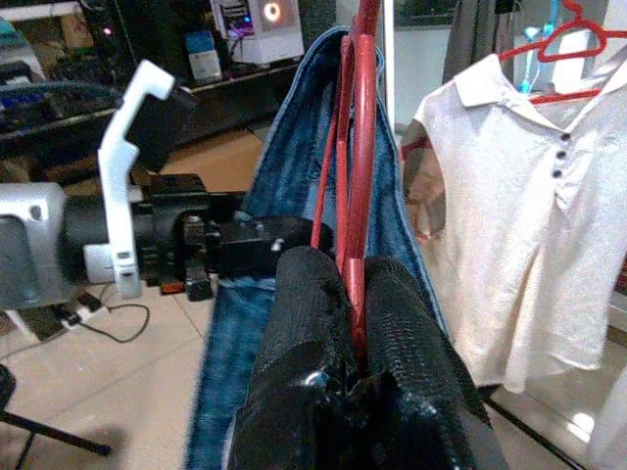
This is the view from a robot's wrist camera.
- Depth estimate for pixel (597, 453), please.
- The depth is 77.2 cm.
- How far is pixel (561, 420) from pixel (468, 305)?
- approx 51.5 cm
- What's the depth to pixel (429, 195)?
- I'd say 61.9 cm.
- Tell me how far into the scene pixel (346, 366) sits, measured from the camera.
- 6.2 cm.
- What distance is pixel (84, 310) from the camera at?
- 137.5 cm from the camera.
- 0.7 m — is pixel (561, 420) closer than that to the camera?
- No
